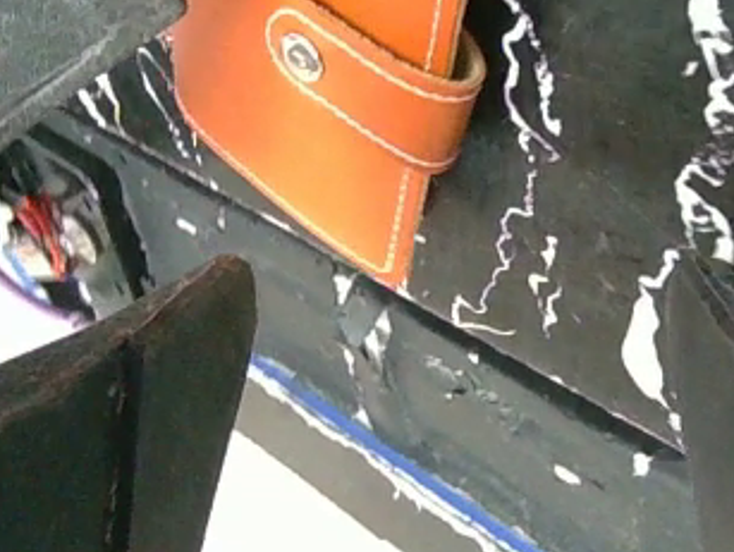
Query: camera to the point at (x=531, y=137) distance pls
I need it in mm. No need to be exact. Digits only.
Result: 168
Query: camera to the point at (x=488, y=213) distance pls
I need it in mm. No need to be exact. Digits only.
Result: 189
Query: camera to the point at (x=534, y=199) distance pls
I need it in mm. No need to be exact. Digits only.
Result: 177
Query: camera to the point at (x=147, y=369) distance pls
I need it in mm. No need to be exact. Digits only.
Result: 104
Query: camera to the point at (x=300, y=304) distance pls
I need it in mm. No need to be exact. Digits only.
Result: 285
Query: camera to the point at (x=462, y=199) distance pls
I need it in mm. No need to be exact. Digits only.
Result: 193
